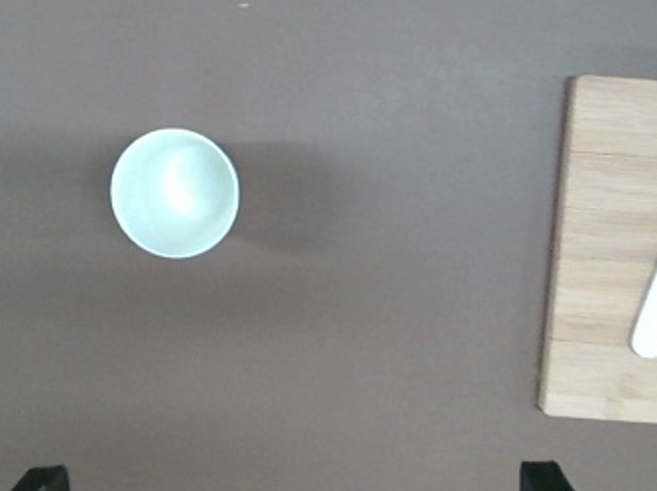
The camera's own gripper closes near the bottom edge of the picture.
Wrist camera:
What distance is the wooden cutting board near <597, 313> from the camera at? In cm, please. Format: JSON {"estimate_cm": 52.5}
On which side, left or right, of the fingers is the wooden cutting board near <597, 313>? Format: JSON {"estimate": "right"}
